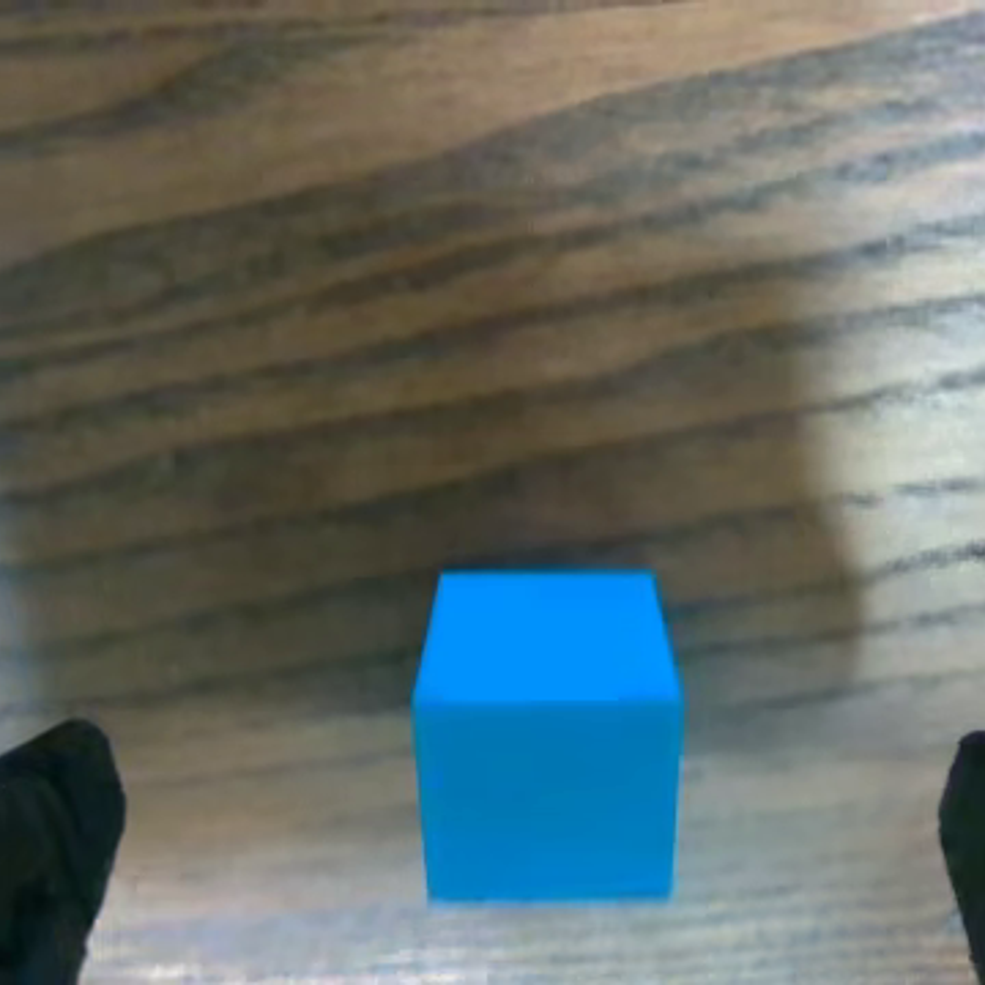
In reality, the small blue cube is twenty-five millimetres wide.
The estimated depth of the small blue cube from the camera is eighty-four millimetres.
A ruler laid along the small blue cube would read about thirty-six millimetres.
